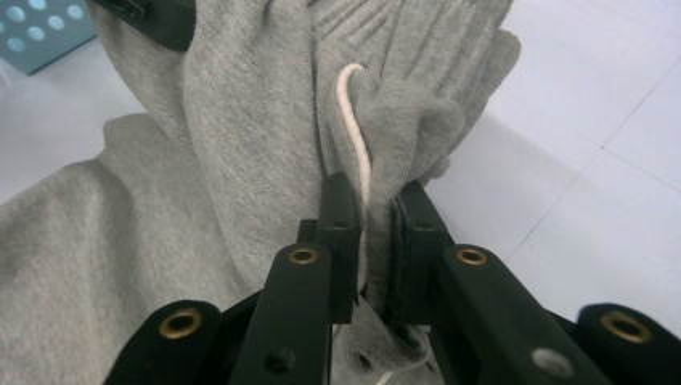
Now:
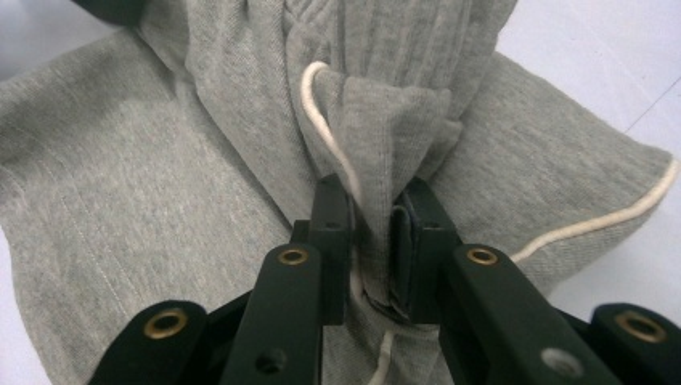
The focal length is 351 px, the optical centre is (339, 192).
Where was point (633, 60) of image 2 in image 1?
[498, 206]
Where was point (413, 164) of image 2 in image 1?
moved
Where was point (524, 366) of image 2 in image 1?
on the gripper
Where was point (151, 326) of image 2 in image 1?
on the gripper
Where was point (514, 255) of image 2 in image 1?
out of view
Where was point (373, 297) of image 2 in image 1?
moved
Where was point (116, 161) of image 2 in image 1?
[26, 324]
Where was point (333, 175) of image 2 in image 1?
moved
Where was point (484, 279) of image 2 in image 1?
on the gripper
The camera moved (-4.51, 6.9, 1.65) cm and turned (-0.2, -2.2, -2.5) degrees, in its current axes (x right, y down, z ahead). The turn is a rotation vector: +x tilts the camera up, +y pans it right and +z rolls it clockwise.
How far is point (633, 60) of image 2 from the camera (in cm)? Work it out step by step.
In image 1: (498, 206)
Lens distortion: small
With the camera's turn undone = (498, 206) rotated by (0.2, 2.2, 2.5) degrees = (514, 212)
Shift in y = 212 - 60 = 152 px
Pixels from centre = 212 - 192 = 20 px
Depth = (focal length * move down - pixels from centre * move ahead) / shift = (351 * 6.9 - 20 * 1.65) / 152 = (2421.9 - 33) / 152 = 2388.9 / 152 = 15.7 cm
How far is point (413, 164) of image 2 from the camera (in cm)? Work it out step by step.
In image 1: it moved, so can't triangulate
Depth by eye: about 9.1 cm
